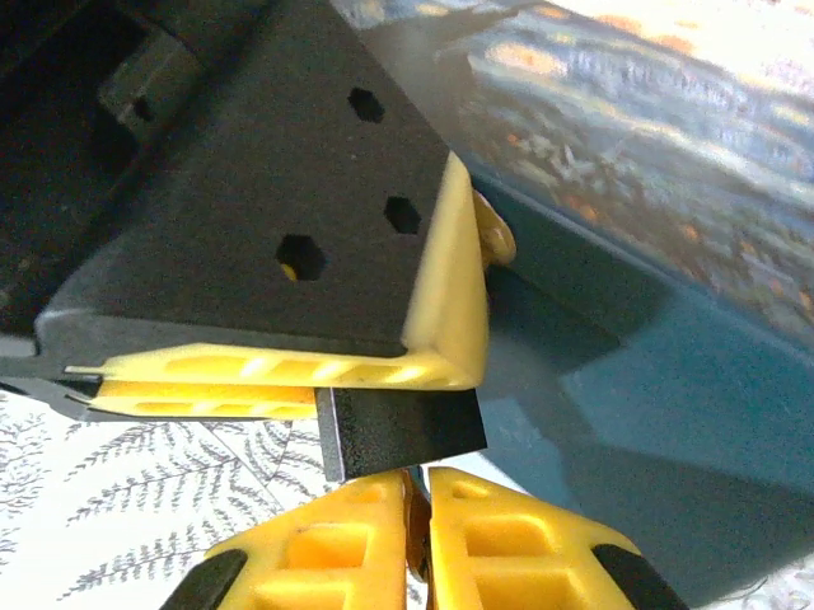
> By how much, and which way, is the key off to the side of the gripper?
Left: 0.1 centimetres
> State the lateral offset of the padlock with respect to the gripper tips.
Left: 0.3 centimetres
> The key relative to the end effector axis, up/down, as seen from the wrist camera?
Up: 0.8 centimetres
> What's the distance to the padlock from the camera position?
8.4 centimetres
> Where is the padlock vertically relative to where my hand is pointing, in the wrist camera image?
Up: 1.6 centimetres
